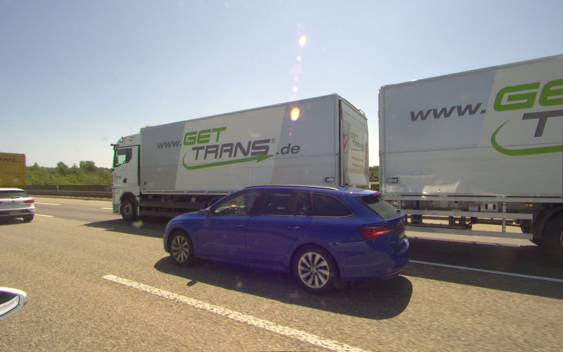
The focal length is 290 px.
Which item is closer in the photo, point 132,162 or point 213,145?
point 213,145

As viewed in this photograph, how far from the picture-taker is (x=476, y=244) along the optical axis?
7.31m

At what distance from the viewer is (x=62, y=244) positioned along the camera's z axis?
7312mm

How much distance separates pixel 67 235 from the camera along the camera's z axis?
8514 millimetres

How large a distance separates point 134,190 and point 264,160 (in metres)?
6.45

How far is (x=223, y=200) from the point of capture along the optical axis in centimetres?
495

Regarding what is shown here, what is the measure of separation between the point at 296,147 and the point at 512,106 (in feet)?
15.1

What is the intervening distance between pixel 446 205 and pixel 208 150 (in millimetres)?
6969

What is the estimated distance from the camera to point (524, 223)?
21.8ft

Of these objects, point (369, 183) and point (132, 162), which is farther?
point (132, 162)

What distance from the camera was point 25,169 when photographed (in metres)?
24.7

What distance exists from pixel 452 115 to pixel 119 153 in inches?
487

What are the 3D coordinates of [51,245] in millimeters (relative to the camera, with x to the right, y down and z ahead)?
(-5741, 1547, 7187)

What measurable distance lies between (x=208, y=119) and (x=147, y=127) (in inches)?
156

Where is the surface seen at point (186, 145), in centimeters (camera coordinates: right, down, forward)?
(-333, -120, 1005)

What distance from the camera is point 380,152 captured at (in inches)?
258

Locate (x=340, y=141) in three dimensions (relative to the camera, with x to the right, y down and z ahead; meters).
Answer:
(1.45, -0.96, 7.12)

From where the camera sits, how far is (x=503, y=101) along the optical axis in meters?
5.42

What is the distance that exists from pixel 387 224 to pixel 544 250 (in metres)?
5.63

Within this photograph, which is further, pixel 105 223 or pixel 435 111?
pixel 105 223

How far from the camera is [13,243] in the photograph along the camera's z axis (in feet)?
24.6

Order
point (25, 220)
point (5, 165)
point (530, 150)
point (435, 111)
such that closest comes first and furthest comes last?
point (530, 150), point (435, 111), point (25, 220), point (5, 165)

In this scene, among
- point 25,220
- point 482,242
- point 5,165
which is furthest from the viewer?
point 5,165
